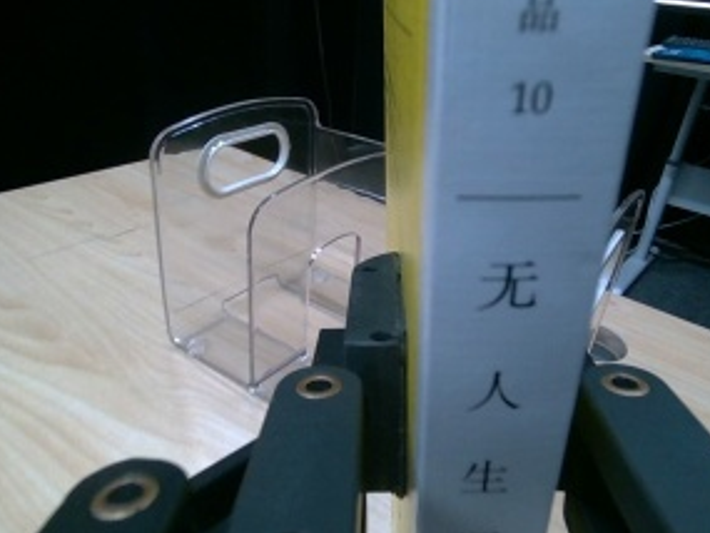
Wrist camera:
lens-to-spot at [479, 429] distance: 6.4 centimetres.
lens-to-spot at [384, 459] distance: 8.1 centimetres.
lens-to-spot at [215, 457] distance: 29.4 centimetres.
lens-to-spot at [120, 240] distance: 49.5 centimetres.
lens-to-spot at [432, 377] distance: 6.0 centimetres.
